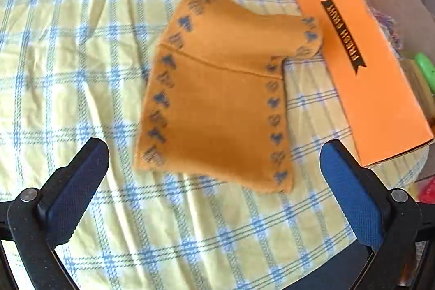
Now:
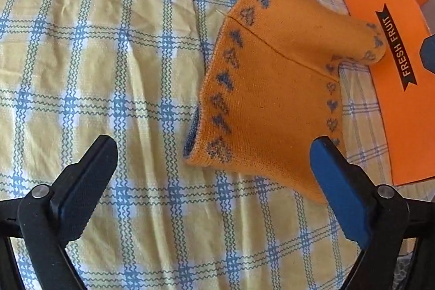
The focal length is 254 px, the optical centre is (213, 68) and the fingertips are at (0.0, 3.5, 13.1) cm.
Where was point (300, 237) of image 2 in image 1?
[252, 223]
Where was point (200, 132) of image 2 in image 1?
[138, 144]
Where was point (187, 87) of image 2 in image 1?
[133, 110]
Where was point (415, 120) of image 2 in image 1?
[371, 101]
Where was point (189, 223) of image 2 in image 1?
[147, 215]
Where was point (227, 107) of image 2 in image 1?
[165, 121]
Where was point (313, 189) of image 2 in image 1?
[257, 180]
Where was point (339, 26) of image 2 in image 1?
[266, 31]
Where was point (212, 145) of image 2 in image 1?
[147, 153]
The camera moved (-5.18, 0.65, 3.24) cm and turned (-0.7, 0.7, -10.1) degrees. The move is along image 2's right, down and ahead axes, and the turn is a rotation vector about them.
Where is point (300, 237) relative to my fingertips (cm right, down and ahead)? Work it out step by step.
Match in image 1: (252, 223)
Lens distortion: too large to triangulate
Estimated depth: about 13.7 cm
Right of the camera: about 5.9 cm
Down from the camera: about 11.5 cm
From the fingertips = (right, down, depth) - fingertips = (5.9, 11.5, 13.7) - (0.0, 3.5, 13.1) = (5.9, 8.0, 0.6) cm
Between the fingers? no
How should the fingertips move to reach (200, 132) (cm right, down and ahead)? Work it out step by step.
Match in image 1: (138, 144)
Lens distortion: too large to triangulate
Estimated depth: about 12.2 cm
Right of the camera = (x - centre x) * depth / focal length = (200 - 213) * 12.2 / 254 = -0.6 cm
Down from the camera = (y - centre y) * depth / focal length = (132 - 68) * 12.2 / 254 = 3.1 cm
From the fingertips = (right, down, depth) - fingertips = (-0.6, 3.1, 12.2) - (0.0, 3.5, 13.1) = (-0.6, -0.4, -0.9) cm
Between the fingers? yes
